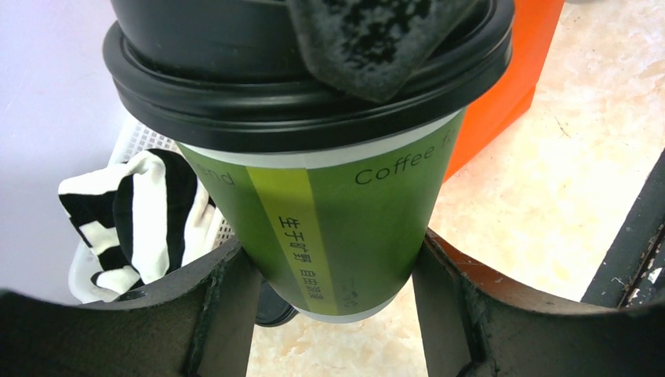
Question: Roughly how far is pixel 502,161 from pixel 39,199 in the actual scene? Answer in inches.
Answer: 27.8 in

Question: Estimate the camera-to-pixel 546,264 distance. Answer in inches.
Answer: 15.0 in

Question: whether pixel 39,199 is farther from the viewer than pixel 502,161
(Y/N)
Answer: Y

